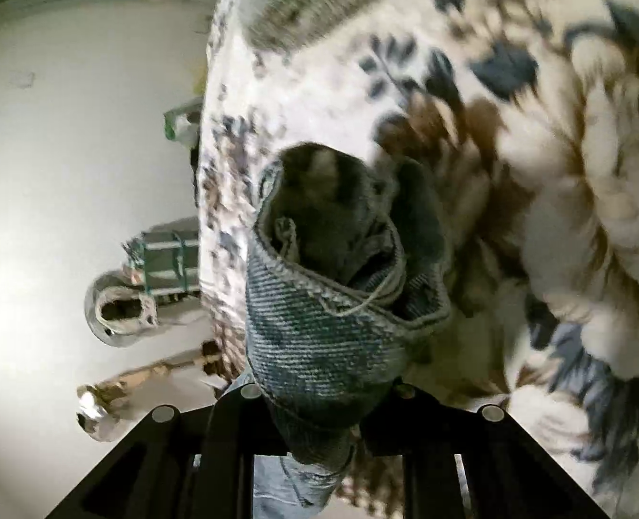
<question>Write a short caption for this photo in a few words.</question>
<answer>Gripper holding denim over floral bedding</answer>
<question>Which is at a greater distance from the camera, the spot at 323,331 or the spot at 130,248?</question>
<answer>spot at 130,248</answer>
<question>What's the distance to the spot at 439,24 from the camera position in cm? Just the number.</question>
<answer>15.7</answer>
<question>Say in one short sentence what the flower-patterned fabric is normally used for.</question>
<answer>It is normally used to cover a bed or keep someone warm.</answer>
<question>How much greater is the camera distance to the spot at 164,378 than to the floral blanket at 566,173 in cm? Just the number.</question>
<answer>144.9</answer>
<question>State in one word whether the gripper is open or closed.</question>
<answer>Closed</answer>
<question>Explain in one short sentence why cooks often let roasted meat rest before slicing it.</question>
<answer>Resting helps the meat keep more of its juices when it is cut.</answer>
